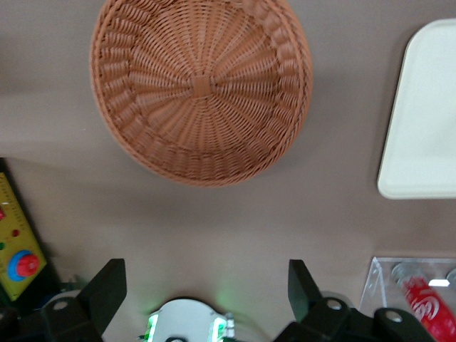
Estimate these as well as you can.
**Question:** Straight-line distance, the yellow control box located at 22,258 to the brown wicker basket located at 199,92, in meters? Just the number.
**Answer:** 0.470

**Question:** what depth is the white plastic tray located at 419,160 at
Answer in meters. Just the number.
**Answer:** 0.442

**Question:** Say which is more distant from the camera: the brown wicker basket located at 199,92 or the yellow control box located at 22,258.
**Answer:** yellow control box

